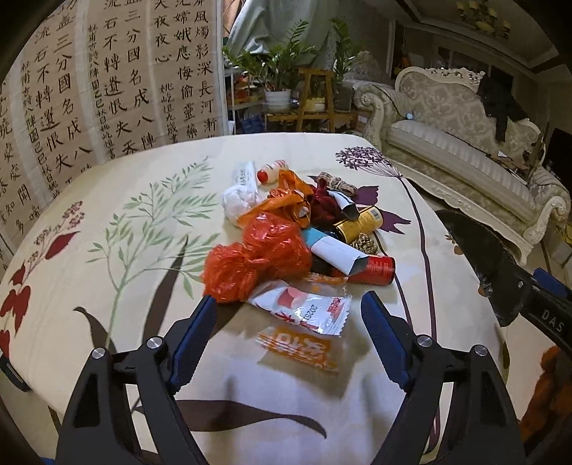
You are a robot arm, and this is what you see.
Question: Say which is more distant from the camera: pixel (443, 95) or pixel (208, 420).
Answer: Between pixel (208, 420) and pixel (443, 95), the one that lies farther from the camera is pixel (443, 95).

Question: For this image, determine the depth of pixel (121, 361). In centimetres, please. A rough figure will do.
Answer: Along the camera's viewing axis, pixel (121, 361) is 6 cm out.

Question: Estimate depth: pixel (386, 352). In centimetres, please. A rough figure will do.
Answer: Pixel (386, 352) lies at roughly 8 cm from the camera.

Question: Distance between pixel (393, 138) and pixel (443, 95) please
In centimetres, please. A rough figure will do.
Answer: Pixel (393, 138) and pixel (443, 95) sit about 87 cm from each other.

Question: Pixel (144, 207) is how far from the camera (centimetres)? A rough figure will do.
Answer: The image puts pixel (144, 207) at a depth of 25 cm.

